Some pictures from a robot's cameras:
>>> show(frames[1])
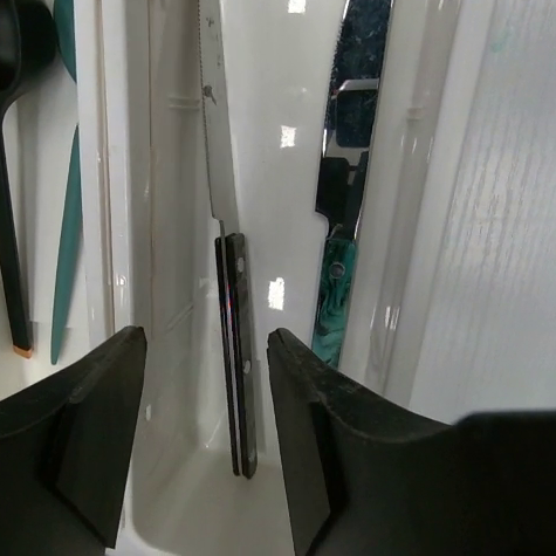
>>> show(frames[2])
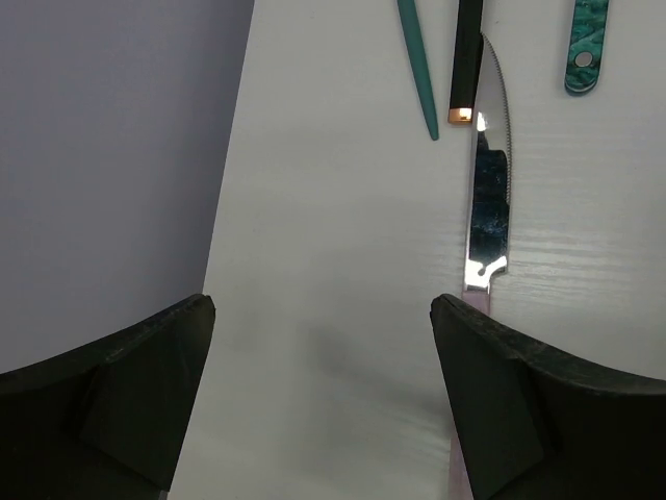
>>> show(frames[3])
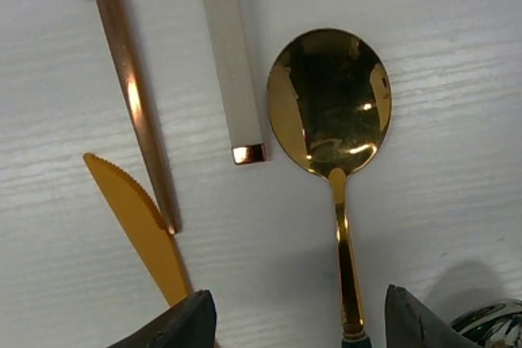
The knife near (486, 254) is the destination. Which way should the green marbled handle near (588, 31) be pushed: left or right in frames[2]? left
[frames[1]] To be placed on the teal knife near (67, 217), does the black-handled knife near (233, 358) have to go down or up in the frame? up
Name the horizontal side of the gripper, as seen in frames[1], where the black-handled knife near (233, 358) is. right
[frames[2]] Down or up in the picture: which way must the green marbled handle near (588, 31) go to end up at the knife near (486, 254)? down
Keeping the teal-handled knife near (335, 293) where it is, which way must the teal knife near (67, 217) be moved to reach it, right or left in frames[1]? right
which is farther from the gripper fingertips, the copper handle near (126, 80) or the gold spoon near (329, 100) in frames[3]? the copper handle
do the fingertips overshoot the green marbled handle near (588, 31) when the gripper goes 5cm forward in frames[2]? no
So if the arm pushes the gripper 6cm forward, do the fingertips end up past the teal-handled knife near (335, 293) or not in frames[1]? yes
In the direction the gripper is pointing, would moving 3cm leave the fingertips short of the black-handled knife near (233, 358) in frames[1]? no
